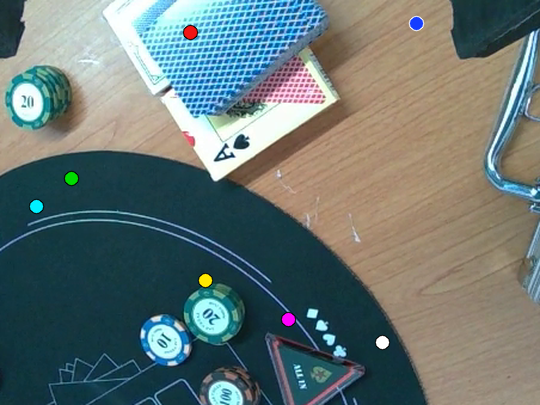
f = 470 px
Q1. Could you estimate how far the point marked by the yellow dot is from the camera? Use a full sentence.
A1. The distance between the lens and the point marked by the yellow dot is 13.2 in.

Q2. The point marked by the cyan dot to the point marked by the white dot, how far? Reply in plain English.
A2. Straight-line distance, the point marked by the cyan dot to the point marked by the white dot: 10.9 in.

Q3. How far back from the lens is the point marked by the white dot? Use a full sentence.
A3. Measured from the camera, the point marked by the white dot is 12.4 in away.

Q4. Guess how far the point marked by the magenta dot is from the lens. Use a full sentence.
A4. Measured from the camera, the point marked by the magenta dot is 12.9 in away.

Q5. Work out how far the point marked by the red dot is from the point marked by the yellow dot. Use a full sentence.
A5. The estimated distance from the point marked by the yellow dot to the point marked by the red dot is 6.7 in.

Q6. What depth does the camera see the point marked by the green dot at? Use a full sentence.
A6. The picture puts the point marked by the green dot at a depth of 13.6 in.

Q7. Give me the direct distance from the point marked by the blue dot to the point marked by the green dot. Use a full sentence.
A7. The Euclidean distance from the point marked by the blue dot to the point marked by the green dot measures 10.3 in.

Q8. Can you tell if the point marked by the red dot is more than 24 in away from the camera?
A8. no

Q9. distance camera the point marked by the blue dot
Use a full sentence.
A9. The distance from the camera to the point marked by the blue dot comes out to 10.8 in.

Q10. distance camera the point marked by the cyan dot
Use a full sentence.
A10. The range from the camera to the point marked by the cyan dot is 14.1 in.

